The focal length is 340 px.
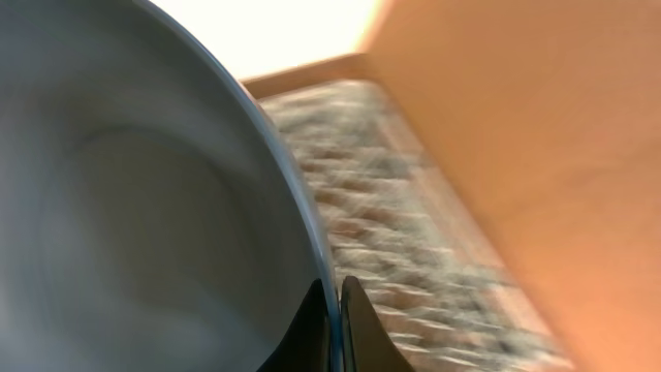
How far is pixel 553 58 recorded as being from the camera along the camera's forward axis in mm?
419

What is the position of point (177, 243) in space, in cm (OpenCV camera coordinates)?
(-6.2, 2.4, 13.8)

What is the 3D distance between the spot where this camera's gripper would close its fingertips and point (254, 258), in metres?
0.05

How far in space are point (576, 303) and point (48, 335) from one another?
65.0cm

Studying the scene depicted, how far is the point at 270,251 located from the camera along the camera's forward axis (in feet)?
0.43

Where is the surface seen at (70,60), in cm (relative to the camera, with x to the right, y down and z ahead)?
(-9.8, -4.7, 12.7)

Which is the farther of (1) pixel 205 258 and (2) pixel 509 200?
(2) pixel 509 200

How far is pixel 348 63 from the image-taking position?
2.185 feet

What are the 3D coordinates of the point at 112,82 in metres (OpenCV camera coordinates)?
(-0.084, -0.040, 0.129)

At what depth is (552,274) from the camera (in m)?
0.54

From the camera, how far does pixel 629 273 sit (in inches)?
17.82

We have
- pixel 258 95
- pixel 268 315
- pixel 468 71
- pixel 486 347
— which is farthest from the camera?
pixel 258 95

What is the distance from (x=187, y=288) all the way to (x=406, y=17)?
566mm

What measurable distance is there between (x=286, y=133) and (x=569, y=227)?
0.44m

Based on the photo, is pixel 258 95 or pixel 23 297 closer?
pixel 23 297

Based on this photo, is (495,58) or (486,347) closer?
(486,347)

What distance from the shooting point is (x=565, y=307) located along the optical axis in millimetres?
539

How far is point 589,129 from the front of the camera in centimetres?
42.1

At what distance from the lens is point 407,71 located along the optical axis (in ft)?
1.98

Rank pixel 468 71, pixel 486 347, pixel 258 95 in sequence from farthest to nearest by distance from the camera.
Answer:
pixel 258 95, pixel 468 71, pixel 486 347

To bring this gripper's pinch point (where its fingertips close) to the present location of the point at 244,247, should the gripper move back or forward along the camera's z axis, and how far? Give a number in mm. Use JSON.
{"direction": "forward", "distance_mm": 40}

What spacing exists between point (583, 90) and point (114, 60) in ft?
1.61

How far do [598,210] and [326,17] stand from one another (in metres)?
0.49

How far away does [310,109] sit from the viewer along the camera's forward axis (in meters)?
0.49

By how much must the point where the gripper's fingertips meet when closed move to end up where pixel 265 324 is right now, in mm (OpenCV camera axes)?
(-24, 21, 38)

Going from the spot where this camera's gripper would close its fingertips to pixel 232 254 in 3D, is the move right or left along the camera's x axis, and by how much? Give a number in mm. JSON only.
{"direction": "left", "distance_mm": 38}

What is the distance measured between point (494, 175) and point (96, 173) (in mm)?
552
